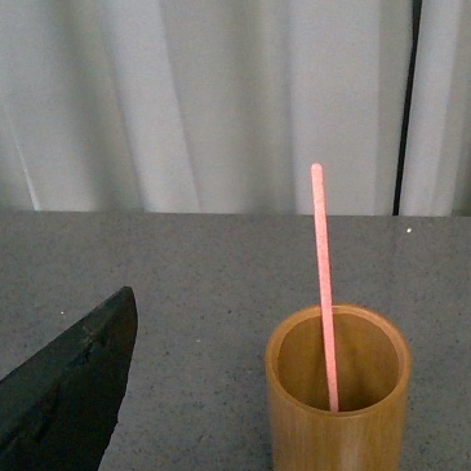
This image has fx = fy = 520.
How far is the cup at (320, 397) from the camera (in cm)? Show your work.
Physical size ≈ 7.2 cm
Edges: (269, 397), (405, 397)
Size in the image = 405 - 269 = 136 px
Depth = focal length × physical size / size in the image = 520 × 7.2 / 136 = 27.5 cm
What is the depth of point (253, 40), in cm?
56.2
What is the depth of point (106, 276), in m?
0.55
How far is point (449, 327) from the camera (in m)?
0.48
